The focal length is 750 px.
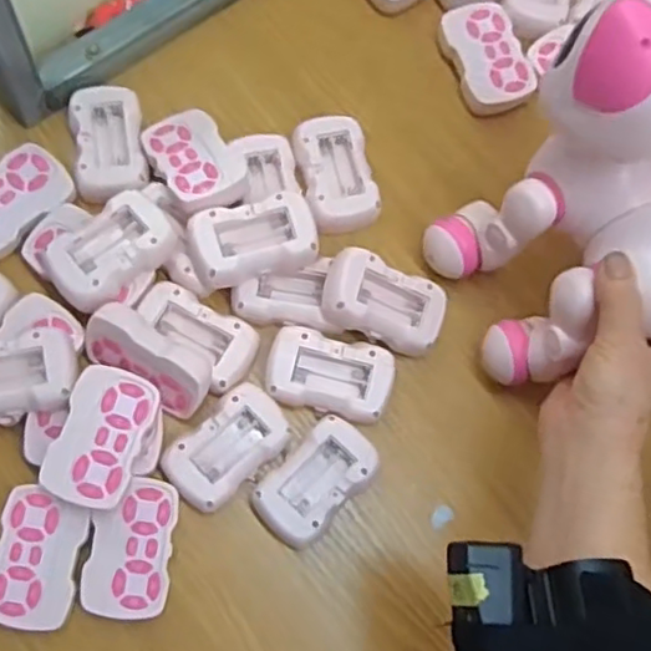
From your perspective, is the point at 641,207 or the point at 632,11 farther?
the point at 641,207

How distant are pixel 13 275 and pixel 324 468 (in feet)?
0.865

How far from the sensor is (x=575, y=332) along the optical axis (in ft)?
1.533

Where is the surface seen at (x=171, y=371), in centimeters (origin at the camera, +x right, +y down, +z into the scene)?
(-10.0, 3.0, 47.9)

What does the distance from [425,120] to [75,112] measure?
0.886 ft

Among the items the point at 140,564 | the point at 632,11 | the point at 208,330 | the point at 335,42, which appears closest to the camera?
the point at 632,11

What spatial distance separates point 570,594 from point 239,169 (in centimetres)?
35.0

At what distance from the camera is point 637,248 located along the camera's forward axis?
0.468 meters

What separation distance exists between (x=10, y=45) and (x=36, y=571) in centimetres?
34.8

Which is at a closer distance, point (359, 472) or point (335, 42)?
point (359, 472)

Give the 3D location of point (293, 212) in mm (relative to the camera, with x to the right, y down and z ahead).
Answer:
(-23, -77, 529)

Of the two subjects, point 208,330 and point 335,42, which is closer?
point 208,330

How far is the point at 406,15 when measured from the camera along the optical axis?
25.27 inches

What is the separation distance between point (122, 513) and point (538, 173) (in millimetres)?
342

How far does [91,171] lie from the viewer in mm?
549

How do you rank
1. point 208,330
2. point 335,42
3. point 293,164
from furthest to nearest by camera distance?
point 335,42
point 293,164
point 208,330

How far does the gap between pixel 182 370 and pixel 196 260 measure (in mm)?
87

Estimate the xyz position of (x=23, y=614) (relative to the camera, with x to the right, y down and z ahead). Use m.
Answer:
(-0.189, 0.180, 0.445)

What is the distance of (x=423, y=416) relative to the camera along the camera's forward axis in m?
0.545

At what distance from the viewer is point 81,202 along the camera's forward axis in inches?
21.86

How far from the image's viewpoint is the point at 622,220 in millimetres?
477

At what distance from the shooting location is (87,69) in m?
0.573

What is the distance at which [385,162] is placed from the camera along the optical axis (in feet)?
2.015
